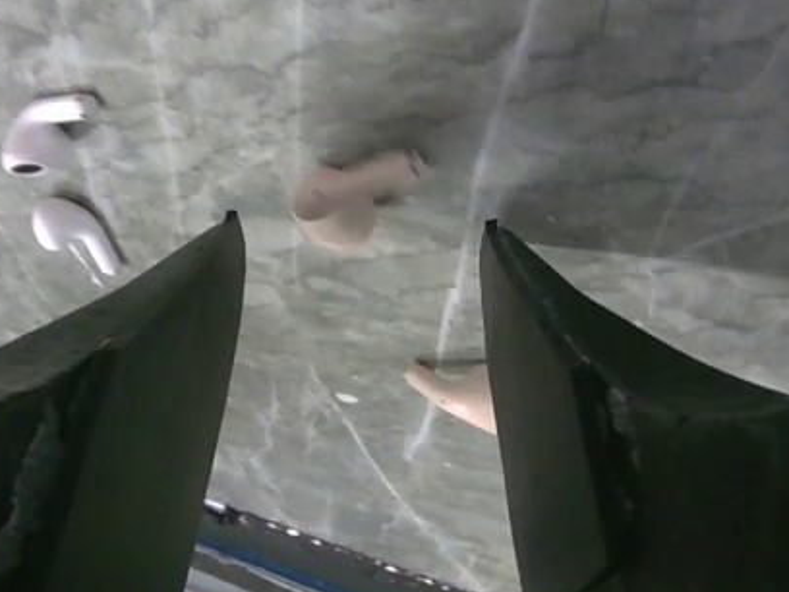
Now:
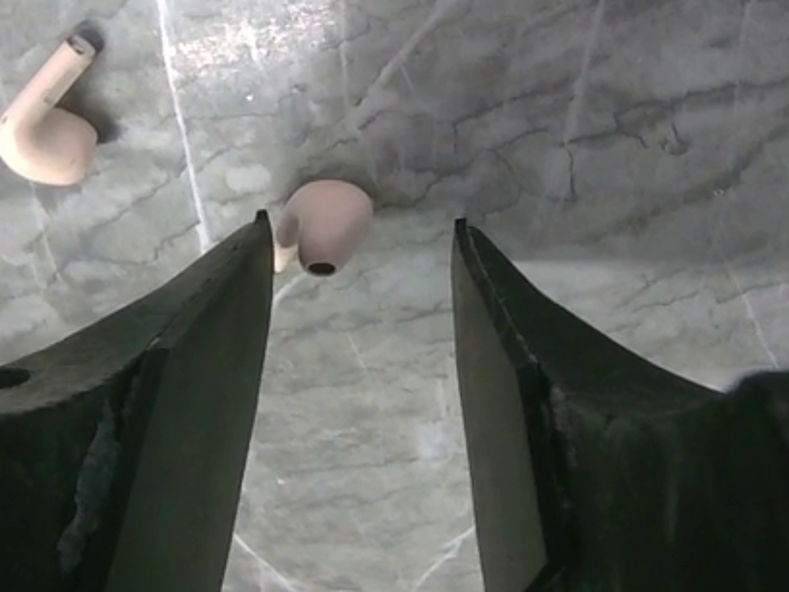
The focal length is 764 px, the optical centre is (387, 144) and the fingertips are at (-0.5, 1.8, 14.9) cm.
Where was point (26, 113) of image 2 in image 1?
[334, 194]
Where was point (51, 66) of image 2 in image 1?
[376, 168]
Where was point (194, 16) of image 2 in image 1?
[522, 147]
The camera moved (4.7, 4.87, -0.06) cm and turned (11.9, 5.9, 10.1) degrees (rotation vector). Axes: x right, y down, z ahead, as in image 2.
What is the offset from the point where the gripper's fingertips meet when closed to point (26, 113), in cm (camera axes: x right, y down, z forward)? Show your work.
Same point in image 1: (334, 194)
Lens distortion: small
With the camera's turn undone = (334, 194) rotated by (-11.9, -5.9, -10.1) degrees = (275, 375)
Disparity in y = 375 − 113 = 262 px
Pixels from centre = 375 − 144 = 231 px
Depth = (focal length × move down − pixels from centre × move ahead) ÷ disparity = (764 × 4.87 − 231 × (-0.06)) ÷ 262 = (3720.68 − (-13.86)) ÷ 262 = 3734.54 ÷ 262 = 14.3 cm
Right of the camera = (x − centre x) × depth ÷ focal length = (26 − 387) × 14.3 ÷ 764 = -6.8 cm
Down from the camera = (y − centre y) × depth ÷ focal length = (113 − 144) × 14.3 ÷ 764 = -0.6 cm
Offset = (right, down, depth) − fingertips = (-6.8, -0.6, 14.3) − (-0.5, 1.8, 14.9) = (-6.3, -2.4, -0.6) cm
Is that point where the fingertips would close? no
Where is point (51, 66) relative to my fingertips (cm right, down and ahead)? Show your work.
Same point in image 1: (376, 168)
Lens distortion: small
With the camera's turn undone = (376, 168) rotated by (-11.9, -5.9, -10.1) degrees = (314, 339)
Disparity in y = 339 − 66 = 273 px
Pixels from centre = 339 − 144 = 195 px
Depth = (focal length × move down − pixels from centre × move ahead) ÷ disparity = (764 × 4.87 − 195 × (-0.06)) ÷ 273 = (3720.68 − (-11.7)) ÷ 273 = 3732.38 ÷ 273 = 13.7 cm
Right of the camera = (x − centre x) × depth ÷ focal length = (51 − 387) × 13.7 ÷ 764 = -6.0 cm
Down from the camera = (y − centre y) × depth ÷ focal length = (66 − 144) × 13.7 ÷ 764 = -1.4 cm
Offset = (right, down, depth) − fingertips = (-6.0, -1.4, 13.7) − (-0.5, 1.8, 14.9) = (-5.5, -3.2, -1.2) cm
Is that point where the fingertips would close? no
